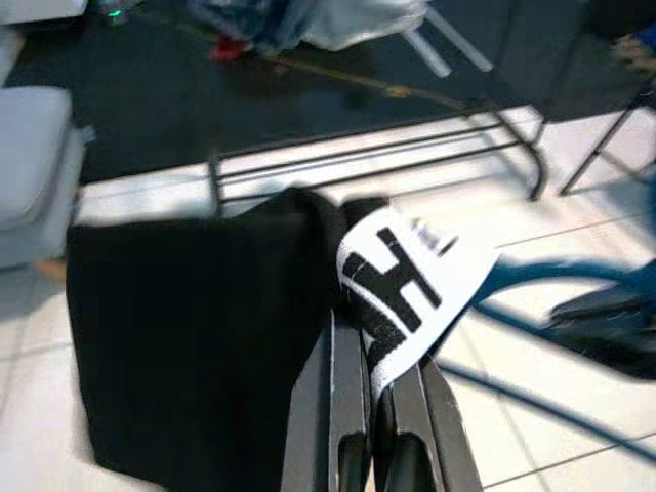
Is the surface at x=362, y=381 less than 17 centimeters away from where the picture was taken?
yes
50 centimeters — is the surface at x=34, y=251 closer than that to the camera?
no
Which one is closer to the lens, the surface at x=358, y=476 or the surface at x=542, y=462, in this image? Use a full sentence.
Of the surface at x=542, y=462 and the surface at x=358, y=476, the one nearer the lens is the surface at x=358, y=476.
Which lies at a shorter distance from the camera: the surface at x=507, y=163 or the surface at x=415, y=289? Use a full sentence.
Weighing the surface at x=507, y=163 against the surface at x=415, y=289 for camera distance, the nearer is the surface at x=415, y=289.
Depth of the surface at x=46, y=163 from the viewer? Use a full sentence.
From where the picture was taken, the surface at x=46, y=163 is about 90.5 centimeters away.
